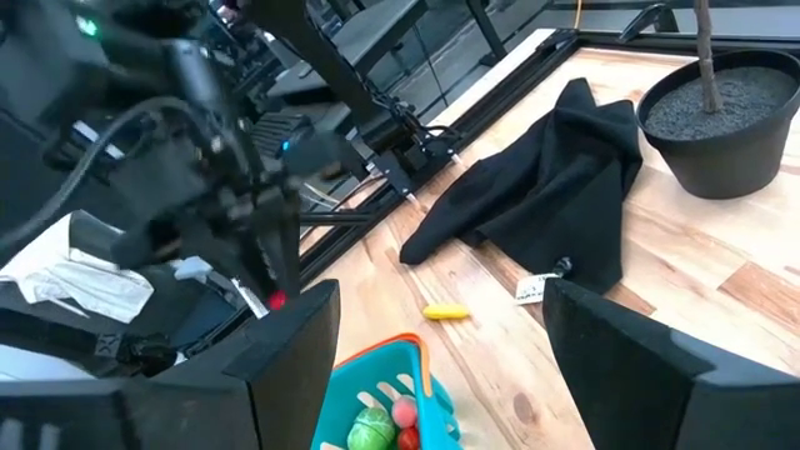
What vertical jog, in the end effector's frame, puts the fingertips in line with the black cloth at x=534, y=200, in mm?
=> Down by 91 millimetres
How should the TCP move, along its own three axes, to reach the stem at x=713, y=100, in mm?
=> Right by 266 millimetres / up by 34 millimetres / forward by 285 millimetres
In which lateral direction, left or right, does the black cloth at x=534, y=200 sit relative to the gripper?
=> Right
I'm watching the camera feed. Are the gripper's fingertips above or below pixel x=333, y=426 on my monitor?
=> Above
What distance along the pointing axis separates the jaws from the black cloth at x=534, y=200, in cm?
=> 38.3 centimetres
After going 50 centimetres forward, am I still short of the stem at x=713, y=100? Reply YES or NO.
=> NO
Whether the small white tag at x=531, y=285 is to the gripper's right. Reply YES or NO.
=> YES
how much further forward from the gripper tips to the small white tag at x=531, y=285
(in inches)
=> 12.4 inches
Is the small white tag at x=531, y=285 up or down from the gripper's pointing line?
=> Down
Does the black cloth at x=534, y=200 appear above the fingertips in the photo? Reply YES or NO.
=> YES
